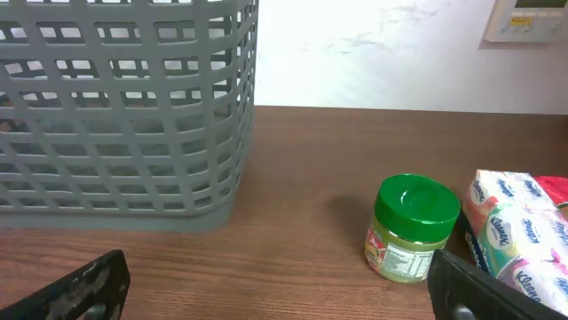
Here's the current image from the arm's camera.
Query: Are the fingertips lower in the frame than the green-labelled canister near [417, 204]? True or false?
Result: true
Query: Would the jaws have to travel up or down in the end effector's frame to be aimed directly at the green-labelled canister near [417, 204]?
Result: down
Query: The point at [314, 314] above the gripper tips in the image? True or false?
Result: false
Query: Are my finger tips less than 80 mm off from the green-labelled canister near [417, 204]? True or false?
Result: false
